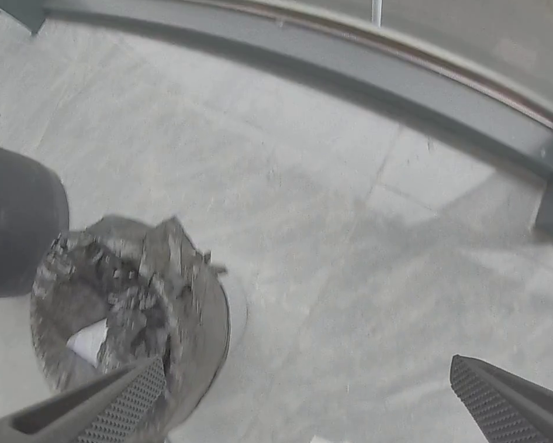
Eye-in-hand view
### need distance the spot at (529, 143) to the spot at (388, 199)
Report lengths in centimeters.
25 cm.

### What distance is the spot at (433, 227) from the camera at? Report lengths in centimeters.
44 cm.

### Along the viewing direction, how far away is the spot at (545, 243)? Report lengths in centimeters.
38 cm.

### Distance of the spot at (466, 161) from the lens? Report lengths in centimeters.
43 cm.

